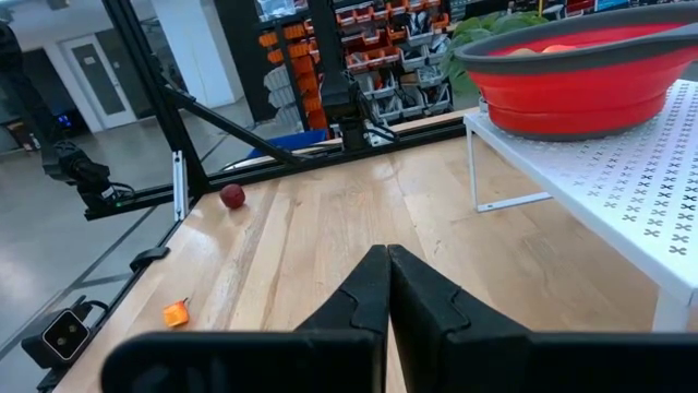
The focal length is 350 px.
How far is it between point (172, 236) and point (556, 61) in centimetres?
62.7

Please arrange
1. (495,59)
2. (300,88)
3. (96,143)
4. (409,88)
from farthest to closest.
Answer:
(96,143), (300,88), (409,88), (495,59)

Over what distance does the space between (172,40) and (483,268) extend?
5.68 m

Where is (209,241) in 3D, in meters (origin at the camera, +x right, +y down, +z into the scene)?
(-0.234, 0.072, 0.584)

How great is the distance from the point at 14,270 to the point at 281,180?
10.289 ft

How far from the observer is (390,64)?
2.28 meters

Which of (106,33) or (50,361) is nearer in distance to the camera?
(50,361)

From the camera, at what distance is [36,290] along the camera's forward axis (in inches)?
91.02

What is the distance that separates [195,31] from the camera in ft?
15.89

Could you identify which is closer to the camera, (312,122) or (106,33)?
(312,122)

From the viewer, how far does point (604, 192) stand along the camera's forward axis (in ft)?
0.74

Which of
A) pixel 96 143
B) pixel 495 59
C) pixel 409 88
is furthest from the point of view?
pixel 96 143

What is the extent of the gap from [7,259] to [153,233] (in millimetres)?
1305

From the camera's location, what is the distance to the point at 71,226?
3.23 meters

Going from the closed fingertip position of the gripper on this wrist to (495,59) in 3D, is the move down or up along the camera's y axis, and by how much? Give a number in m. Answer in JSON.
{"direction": "up", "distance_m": 0.127}

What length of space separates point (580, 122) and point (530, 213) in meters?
0.20

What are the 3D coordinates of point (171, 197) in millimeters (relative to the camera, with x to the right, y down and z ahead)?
(-404, -3, 791)

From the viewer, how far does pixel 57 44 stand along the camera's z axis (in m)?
4.81

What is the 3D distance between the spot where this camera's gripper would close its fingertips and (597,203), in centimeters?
18.0

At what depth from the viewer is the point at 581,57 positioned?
0.24 m

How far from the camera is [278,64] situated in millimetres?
2878

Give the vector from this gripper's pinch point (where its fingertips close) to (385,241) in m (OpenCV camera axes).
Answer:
(0.036, 0.039, 0.363)

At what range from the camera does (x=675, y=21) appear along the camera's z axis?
308 millimetres

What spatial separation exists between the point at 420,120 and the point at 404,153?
0.17 metres

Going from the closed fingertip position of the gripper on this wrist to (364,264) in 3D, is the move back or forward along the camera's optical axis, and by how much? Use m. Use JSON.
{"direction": "back", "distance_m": 0.020}

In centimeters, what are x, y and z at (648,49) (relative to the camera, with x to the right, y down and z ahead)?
(19.4, -9.7, 22.8)

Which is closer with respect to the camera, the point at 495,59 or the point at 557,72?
the point at 557,72
